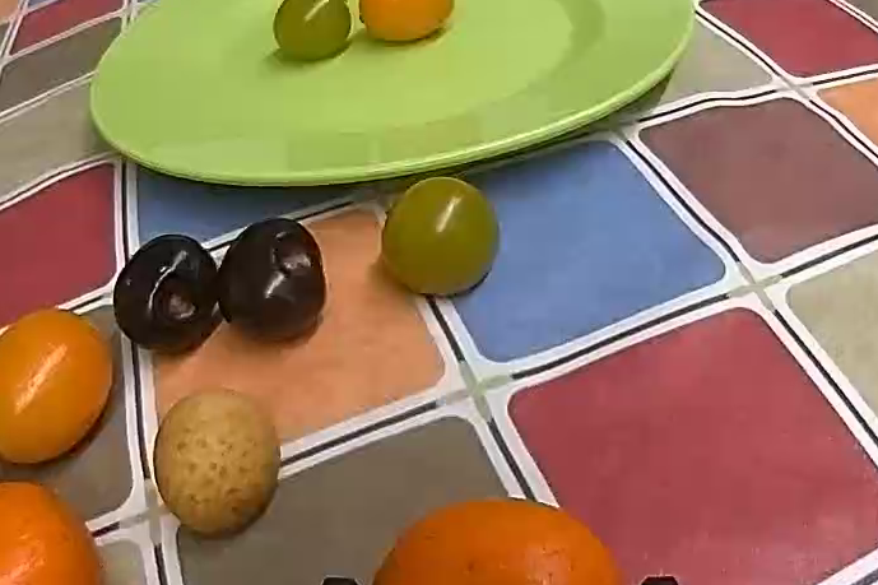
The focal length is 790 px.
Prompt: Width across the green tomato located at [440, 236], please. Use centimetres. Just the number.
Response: 2.7

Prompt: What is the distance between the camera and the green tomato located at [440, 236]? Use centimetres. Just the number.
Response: 17.8

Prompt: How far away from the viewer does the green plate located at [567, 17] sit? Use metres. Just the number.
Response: 0.272

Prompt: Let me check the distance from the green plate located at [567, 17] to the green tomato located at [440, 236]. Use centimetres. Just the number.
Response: 14.5

